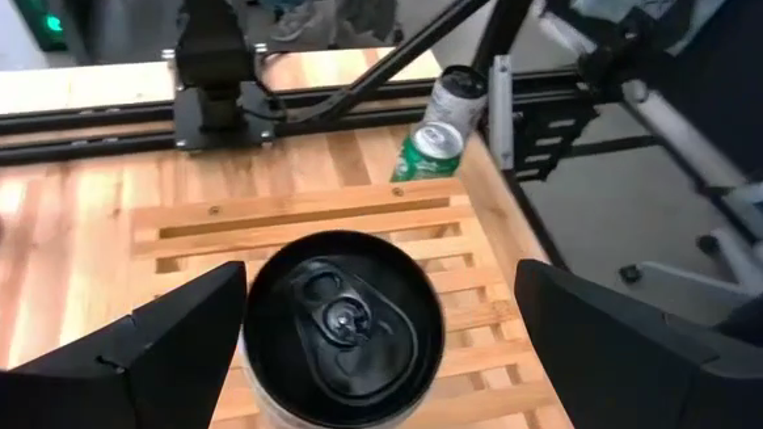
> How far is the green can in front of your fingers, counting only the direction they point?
Still 33.3 cm.
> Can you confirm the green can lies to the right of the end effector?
Yes
